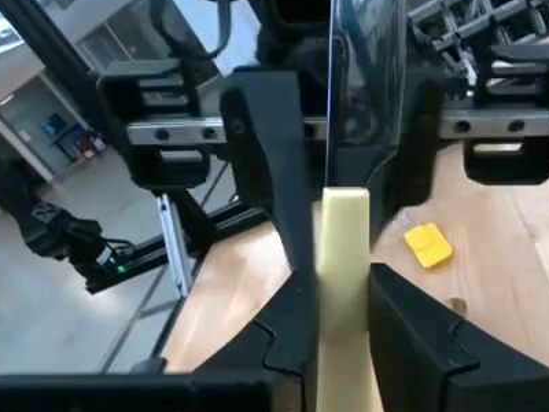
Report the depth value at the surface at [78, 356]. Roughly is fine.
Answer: 264 cm.
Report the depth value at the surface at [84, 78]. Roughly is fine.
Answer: 59 cm.
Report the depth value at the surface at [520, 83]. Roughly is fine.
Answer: 16 cm.
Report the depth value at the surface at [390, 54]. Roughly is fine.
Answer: 12 cm.
